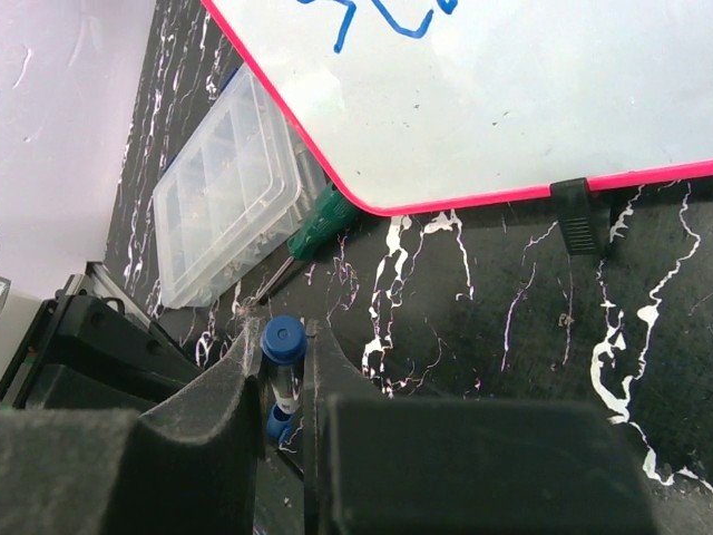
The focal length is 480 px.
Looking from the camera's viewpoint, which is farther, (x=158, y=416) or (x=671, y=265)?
(x=671, y=265)

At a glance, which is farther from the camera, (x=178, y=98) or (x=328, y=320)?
(x=178, y=98)

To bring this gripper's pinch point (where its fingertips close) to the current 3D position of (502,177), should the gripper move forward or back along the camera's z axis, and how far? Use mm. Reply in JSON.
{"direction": "forward", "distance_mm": 70}

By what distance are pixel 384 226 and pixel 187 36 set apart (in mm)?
437

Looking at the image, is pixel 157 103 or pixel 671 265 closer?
pixel 671 265

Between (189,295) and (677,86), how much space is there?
365mm

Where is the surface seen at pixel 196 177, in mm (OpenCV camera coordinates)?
(-140, -79, 413)

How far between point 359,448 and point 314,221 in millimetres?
295

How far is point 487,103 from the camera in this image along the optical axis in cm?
19.3

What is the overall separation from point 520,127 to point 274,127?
0.615ft

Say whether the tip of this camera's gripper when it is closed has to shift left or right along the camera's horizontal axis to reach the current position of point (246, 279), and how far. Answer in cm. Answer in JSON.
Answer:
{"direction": "left", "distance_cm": 7.5}

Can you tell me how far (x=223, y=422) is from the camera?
6.6cm

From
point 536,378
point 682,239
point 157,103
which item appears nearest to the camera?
point 682,239

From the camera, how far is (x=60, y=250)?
0.717m

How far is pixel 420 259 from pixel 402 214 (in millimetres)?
32

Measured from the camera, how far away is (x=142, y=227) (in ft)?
2.012

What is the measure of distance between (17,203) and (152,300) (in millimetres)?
302

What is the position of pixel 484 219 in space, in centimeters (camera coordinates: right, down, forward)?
(6.6, -2.5, 25.7)

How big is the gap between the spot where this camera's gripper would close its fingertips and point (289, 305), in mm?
222

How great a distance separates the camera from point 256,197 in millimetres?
340

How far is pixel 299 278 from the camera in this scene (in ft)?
1.190

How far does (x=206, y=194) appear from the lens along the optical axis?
39.5 cm

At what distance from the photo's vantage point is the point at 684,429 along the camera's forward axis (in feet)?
0.614

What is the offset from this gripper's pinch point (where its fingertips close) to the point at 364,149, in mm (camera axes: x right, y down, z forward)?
(25, -79, 99)

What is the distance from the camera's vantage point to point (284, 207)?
0.326 metres

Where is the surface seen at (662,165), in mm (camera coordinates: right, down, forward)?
(108, -36, 179)

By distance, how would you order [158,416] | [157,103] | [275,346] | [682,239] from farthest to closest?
[157,103] → [682,239] → [275,346] → [158,416]
